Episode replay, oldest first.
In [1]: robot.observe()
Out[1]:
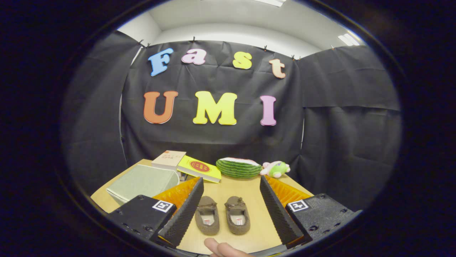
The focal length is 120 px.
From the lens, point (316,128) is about 92 cm away.
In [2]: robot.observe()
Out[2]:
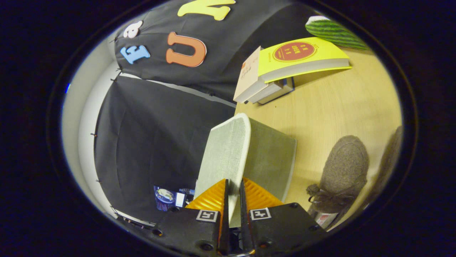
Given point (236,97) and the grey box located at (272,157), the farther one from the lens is point (236,97).
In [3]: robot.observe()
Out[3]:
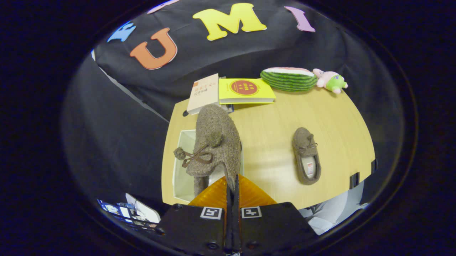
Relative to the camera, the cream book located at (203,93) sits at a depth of 56 cm.
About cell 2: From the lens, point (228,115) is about 105 cm away.
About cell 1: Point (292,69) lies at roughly 105 cm from the camera.
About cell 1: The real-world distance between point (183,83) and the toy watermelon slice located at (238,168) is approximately 92 cm.
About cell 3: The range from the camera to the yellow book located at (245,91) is 53 cm.
